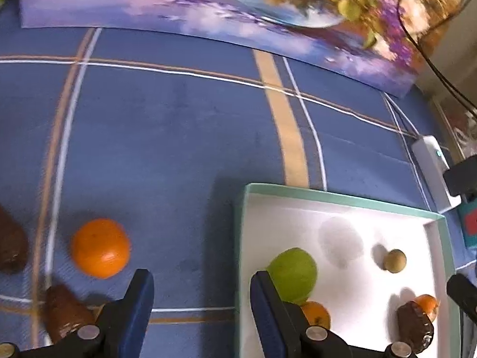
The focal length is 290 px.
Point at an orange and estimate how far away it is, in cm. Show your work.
Location: (100, 248)
Edges: (80, 227), (122, 269)
Size in the image = √((122 − 80)² + (269 − 227)²) = 59 px
Actual size ≈ 3.8 cm
Depth = focal length × actual size ÷ size in the image = 290 × 3.8 ÷ 59 = 18.7 cm
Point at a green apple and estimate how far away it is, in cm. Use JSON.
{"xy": [293, 269], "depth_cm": 19.2}
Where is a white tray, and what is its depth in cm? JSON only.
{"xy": [345, 233], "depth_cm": 25.6}
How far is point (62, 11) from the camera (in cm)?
25.8
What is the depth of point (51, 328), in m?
0.148
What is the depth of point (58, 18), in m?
0.264
